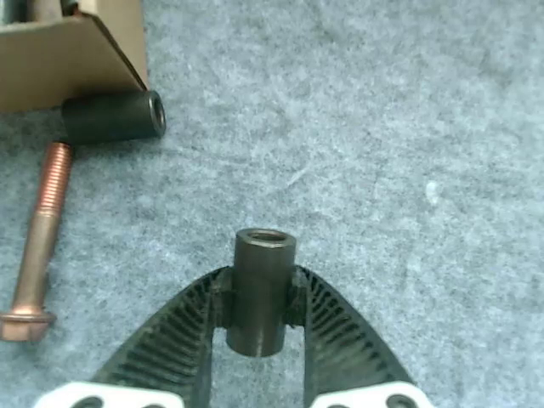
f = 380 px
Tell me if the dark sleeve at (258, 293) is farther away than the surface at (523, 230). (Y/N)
N
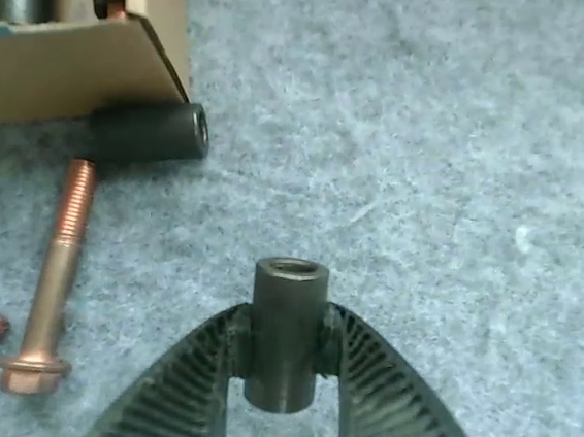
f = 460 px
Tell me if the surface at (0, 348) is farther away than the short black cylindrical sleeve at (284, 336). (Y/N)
Y
